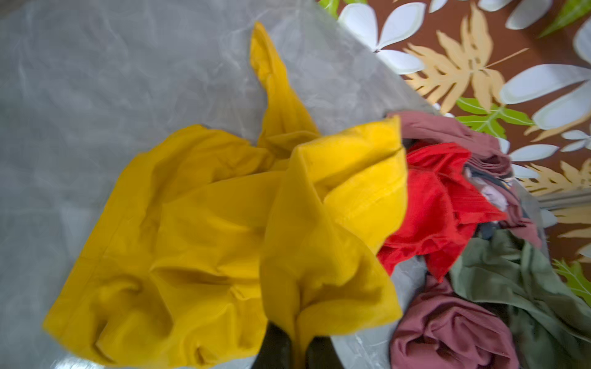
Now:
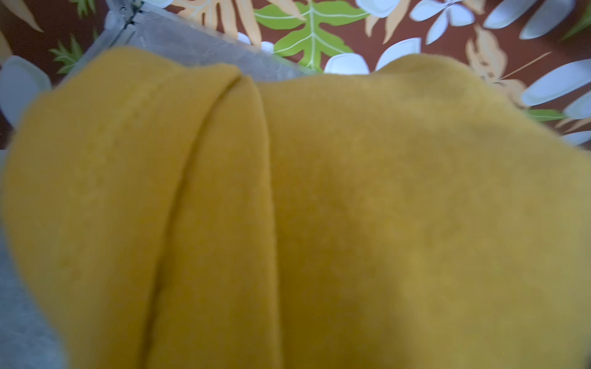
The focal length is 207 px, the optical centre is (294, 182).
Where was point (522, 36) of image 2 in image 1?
[507, 25]
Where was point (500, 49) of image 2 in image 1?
[489, 34]
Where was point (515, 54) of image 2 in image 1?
[500, 43]
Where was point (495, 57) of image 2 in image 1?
[483, 42]
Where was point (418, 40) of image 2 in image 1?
[423, 5]
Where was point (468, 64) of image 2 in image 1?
[461, 43]
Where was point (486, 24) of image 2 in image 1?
[480, 4]
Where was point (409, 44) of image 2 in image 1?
[415, 7]
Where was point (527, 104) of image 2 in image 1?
[504, 101]
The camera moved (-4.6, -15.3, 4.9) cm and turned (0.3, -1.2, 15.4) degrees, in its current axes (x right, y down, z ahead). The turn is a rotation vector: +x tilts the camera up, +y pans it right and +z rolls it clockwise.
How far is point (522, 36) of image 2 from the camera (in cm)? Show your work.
In image 1: (507, 25)
Lens distortion: small, but non-square pixels can throw off triangulation
Estimated depth ≈ 33.6 cm
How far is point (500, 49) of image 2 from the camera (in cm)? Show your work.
In image 1: (489, 34)
Lens distortion: small, but non-square pixels can throw off triangulation
Estimated depth ≈ 35.5 cm
